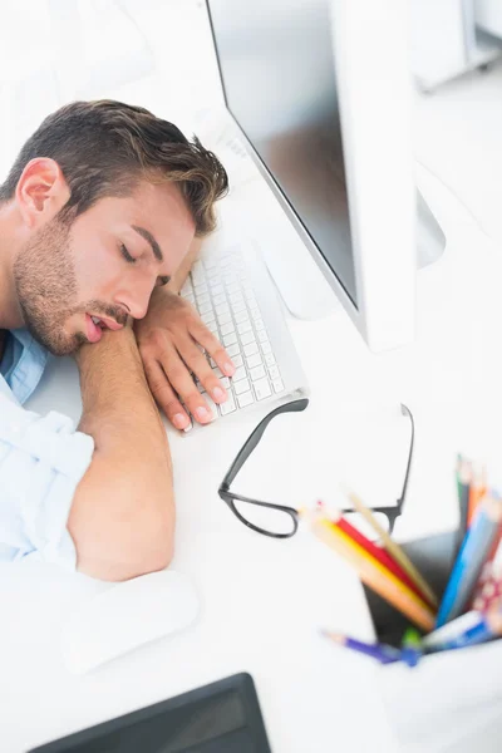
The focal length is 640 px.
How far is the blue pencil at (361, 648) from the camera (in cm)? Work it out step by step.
Edges: (322, 633), (397, 658)
Actual size parallel to the image plane ≈ 3.9 cm
Apparent size = sqrt((397 - 322)^2 + (658 - 633)^2) = 79 px
Depth = focal length * actual size / apparent size = 640 * 3.9 / 79 = 31.6 cm
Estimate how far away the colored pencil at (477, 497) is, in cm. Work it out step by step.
Edges: (474, 468), (469, 526)
Actual size parallel to the image plane ≈ 3.1 cm
Apparent size = sqrt((474 - 469)^2 + (526 - 468)^2) = 58 px
Depth = focal length * actual size / apparent size = 640 * 3.1 / 58 = 34.2 cm
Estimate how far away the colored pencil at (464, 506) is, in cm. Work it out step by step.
Edges: (458, 455), (458, 552)
Actual size parallel to the image plane ≈ 5.3 cm
Apparent size = 552 - 455 = 97 px
Depth = focal length * actual size / apparent size = 640 * 5.3 / 97 = 35.0 cm
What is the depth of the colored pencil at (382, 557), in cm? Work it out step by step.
Edges: (334, 523), (427, 598)
Actual size parallel to the image plane ≈ 6.9 cm
Apparent size = sqrt((427 - 334)^2 + (598 - 523)^2) = 119 px
Depth = focal length * actual size / apparent size = 640 * 6.9 / 119 = 37.1 cm
